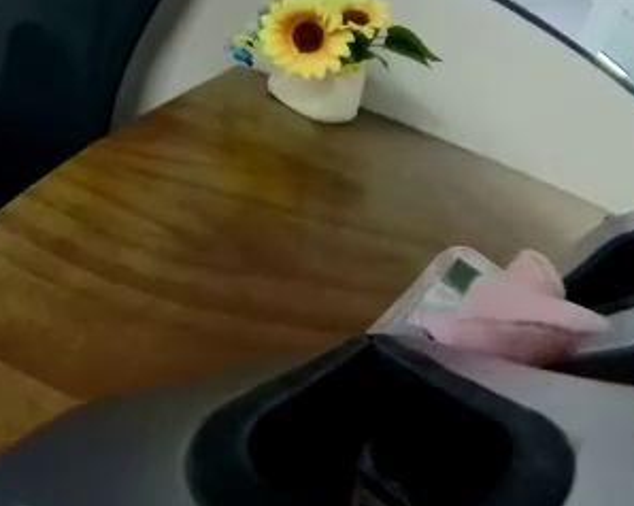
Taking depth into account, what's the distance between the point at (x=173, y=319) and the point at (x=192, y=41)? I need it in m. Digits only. 0.505
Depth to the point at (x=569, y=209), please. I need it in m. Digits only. 0.465
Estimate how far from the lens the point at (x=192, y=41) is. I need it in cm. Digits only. 44.9
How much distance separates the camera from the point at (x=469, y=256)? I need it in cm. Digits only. 19.3
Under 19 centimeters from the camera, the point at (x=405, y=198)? nope
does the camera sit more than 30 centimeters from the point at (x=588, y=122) yep
